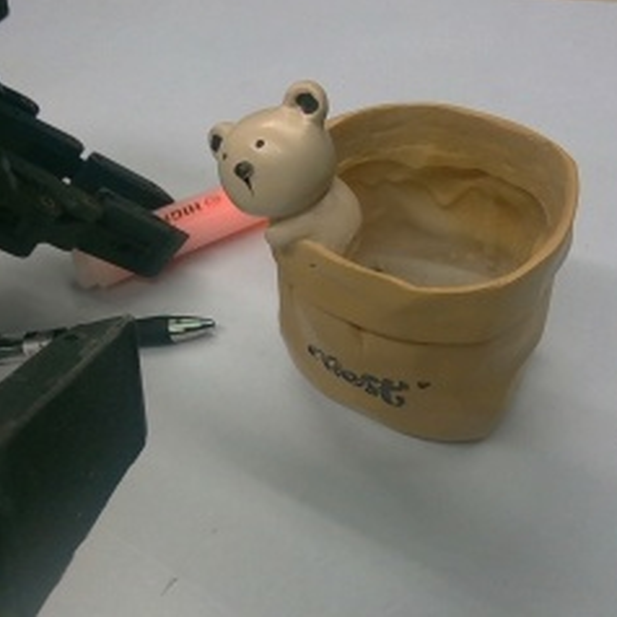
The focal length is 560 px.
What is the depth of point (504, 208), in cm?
16.7
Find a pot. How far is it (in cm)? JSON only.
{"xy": [434, 317], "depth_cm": 12.5}
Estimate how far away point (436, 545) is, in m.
0.157
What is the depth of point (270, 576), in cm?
15.9
